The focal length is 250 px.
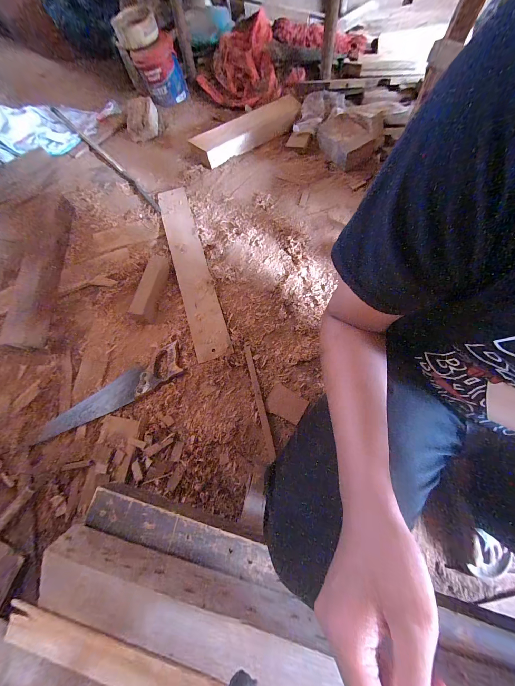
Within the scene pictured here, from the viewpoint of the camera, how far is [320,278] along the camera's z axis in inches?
33.60

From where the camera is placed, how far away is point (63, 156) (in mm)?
1074

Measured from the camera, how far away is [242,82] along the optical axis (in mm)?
1112

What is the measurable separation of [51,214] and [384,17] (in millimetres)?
1721

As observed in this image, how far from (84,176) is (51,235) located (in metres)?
0.324

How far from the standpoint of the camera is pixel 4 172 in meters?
1.046

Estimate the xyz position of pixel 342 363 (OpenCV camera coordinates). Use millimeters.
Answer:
(114, 28, 335)

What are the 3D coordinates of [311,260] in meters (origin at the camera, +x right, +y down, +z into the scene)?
(0.188, -0.289, 0.880)

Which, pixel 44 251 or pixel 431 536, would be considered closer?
pixel 431 536

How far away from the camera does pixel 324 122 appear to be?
103.6 cm

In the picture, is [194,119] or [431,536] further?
[194,119]

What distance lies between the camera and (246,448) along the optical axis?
68.2 centimetres

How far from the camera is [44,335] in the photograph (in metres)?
0.851

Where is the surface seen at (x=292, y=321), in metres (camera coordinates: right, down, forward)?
(0.115, -0.072, 0.823)

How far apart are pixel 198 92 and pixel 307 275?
1.044 m

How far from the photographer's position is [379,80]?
3.423 ft

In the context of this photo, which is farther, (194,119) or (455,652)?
(194,119)

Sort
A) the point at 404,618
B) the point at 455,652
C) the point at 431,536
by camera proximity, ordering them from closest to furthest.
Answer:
1. the point at 404,618
2. the point at 455,652
3. the point at 431,536

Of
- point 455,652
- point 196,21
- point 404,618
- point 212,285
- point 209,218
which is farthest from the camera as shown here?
point 196,21

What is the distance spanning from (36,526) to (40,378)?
1.380ft

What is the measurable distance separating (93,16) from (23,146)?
25.79 inches

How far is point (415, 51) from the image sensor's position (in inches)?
41.60

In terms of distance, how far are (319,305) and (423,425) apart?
0.521 meters
